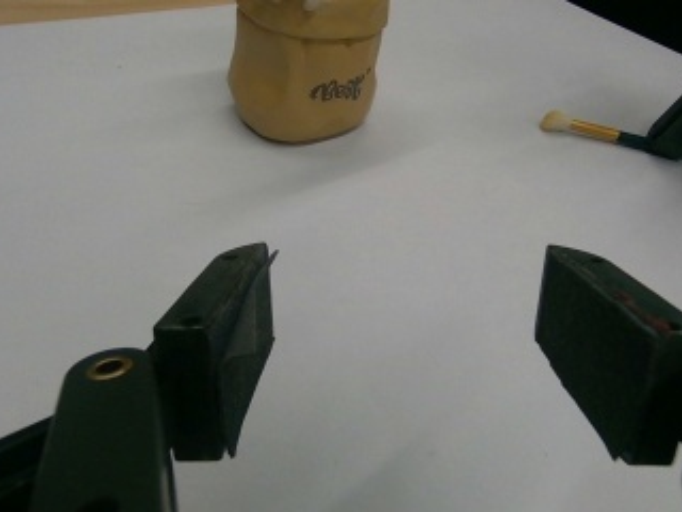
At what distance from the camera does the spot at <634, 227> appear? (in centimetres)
26.0 centimetres.
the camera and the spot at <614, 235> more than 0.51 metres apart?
No.
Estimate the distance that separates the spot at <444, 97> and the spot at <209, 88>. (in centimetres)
16.5 centimetres.
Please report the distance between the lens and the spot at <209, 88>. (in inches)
11.6 inches.
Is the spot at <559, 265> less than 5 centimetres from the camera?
No.
